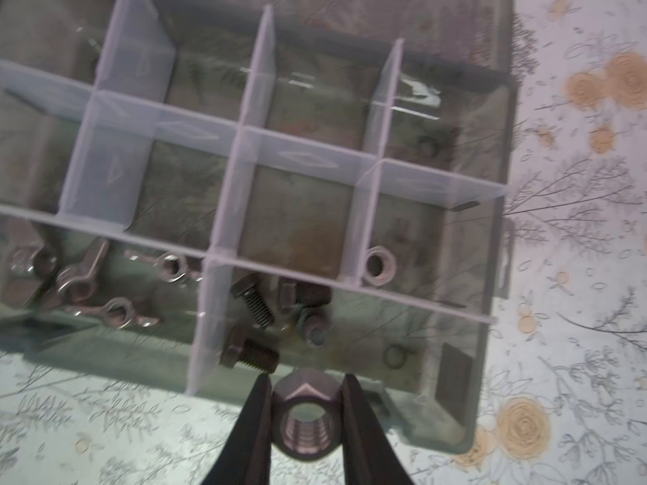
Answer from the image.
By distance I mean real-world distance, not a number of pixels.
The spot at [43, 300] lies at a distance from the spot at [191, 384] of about 12.7 cm.
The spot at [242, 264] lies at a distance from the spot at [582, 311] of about 24.5 cm.
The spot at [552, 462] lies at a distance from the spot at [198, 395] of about 24.1 cm.
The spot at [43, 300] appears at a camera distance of 16.3 cm.
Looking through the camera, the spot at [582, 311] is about 21.1 cm away.
